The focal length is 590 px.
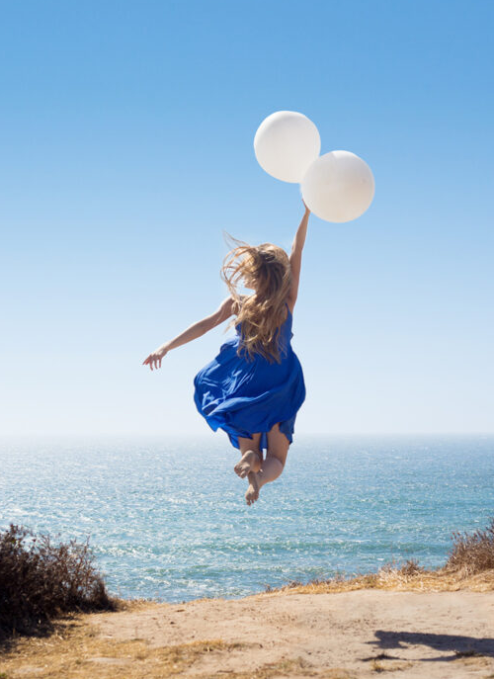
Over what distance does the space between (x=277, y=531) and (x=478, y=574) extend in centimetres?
3708

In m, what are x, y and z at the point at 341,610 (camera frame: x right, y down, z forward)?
(1.36, 3.91, 8.45)

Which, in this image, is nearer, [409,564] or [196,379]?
[196,379]

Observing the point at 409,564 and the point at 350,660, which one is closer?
the point at 350,660

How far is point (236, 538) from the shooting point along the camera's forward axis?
43.3 m

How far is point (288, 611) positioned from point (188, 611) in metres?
1.57

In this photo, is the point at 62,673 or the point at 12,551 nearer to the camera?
the point at 62,673

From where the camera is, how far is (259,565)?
32748mm

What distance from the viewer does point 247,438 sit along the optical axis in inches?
199

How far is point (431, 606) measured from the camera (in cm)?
850

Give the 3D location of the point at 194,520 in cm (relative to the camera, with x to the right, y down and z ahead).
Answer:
(-479, 1641, 5313)

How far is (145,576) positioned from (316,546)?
13.6 m

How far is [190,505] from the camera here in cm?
6379

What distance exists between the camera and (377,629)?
7392mm

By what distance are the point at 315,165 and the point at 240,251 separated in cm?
105

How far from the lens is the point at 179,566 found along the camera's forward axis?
32856 mm

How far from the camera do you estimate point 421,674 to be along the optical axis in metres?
5.16

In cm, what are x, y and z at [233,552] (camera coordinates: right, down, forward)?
(-84, 1352, 3709)

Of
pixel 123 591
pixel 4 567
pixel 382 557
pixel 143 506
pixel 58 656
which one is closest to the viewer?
pixel 58 656

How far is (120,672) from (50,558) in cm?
464

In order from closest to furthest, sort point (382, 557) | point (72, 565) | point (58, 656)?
point (58, 656)
point (72, 565)
point (382, 557)

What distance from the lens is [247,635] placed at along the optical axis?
7038mm

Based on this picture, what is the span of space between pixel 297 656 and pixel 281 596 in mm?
4532
